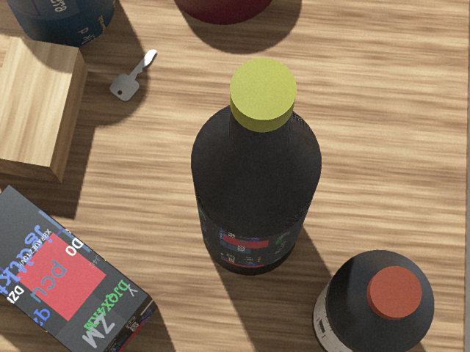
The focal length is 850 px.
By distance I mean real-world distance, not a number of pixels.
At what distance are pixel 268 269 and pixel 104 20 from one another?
245mm

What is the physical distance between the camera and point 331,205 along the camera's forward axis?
674 mm

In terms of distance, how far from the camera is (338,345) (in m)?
0.571

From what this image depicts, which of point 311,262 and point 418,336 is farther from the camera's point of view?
point 311,262

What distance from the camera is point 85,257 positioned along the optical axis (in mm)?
593

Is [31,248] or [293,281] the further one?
[293,281]

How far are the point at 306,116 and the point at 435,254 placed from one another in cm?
15.1

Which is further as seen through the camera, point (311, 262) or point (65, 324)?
point (311, 262)

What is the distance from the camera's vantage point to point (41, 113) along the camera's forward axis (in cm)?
64.5

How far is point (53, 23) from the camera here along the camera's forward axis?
2.156 ft

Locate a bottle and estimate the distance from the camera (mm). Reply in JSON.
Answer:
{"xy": [374, 305], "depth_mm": 490}

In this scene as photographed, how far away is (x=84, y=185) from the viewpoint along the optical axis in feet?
2.225

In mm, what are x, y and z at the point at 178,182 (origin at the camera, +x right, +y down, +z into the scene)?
(-46, 6, 679)

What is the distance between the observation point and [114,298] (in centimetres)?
58.6

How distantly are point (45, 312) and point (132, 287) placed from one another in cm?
6.2

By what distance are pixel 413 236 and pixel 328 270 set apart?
0.073m

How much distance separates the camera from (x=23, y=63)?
656 mm

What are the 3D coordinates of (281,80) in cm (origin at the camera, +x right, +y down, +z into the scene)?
(2.1, -4.3, 38.0)
